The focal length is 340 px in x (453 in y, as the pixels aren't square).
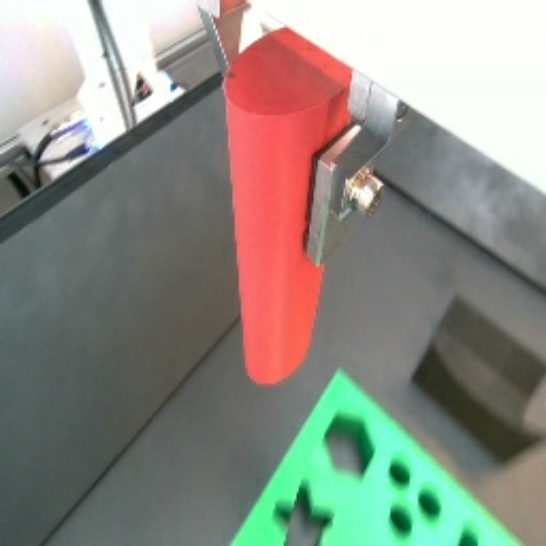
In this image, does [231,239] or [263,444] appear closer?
[263,444]

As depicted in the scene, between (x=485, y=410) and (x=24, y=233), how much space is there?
0.495 m

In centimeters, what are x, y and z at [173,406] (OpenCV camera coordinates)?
(-11.4, 12.1, 41.0)

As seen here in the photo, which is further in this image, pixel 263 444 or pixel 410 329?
pixel 410 329

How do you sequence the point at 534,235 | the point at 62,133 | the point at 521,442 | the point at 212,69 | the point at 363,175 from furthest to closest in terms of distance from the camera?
the point at 212,69 > the point at 62,133 > the point at 534,235 > the point at 521,442 > the point at 363,175

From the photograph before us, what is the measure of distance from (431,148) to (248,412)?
0.438 meters

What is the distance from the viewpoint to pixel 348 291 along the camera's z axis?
1.609 ft

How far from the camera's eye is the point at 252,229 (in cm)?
15.0

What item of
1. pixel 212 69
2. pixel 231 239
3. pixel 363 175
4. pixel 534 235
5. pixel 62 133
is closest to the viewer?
pixel 363 175

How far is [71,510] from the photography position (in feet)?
1.164

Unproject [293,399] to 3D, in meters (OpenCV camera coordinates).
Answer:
(0.033, 0.116, 0.414)

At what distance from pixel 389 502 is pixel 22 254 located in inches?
15.69

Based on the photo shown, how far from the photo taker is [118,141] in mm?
377

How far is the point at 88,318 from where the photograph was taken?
1.176ft

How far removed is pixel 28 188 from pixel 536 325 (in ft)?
2.739

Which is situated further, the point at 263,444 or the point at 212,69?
the point at 212,69

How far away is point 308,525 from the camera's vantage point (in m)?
0.347

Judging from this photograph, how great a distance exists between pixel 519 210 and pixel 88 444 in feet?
2.048

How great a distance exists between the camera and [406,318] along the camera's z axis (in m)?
0.468

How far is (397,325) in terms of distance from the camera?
463 millimetres

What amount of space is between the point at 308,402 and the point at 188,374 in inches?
6.03

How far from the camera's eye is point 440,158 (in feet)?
1.797

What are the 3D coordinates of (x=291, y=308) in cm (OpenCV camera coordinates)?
(1.3, 1.3, 17.6)
